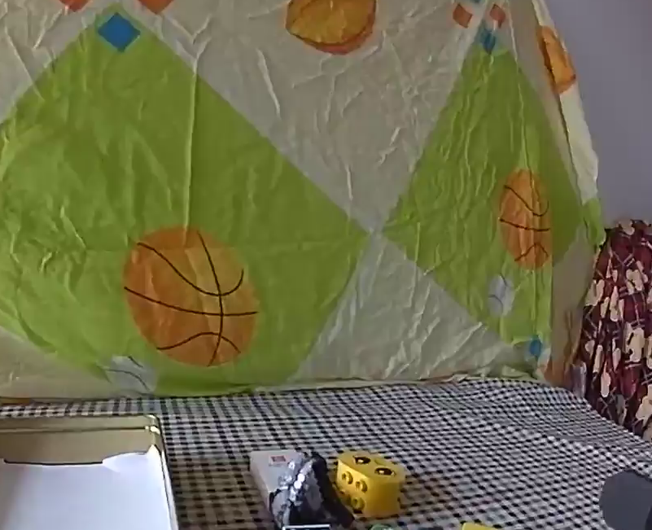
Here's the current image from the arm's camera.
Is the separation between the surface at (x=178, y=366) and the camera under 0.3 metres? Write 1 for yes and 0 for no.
0
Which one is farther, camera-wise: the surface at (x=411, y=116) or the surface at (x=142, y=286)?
the surface at (x=411, y=116)
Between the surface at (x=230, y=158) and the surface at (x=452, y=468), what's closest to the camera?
the surface at (x=452, y=468)
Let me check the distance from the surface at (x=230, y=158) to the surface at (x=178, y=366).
approx. 0.245 metres
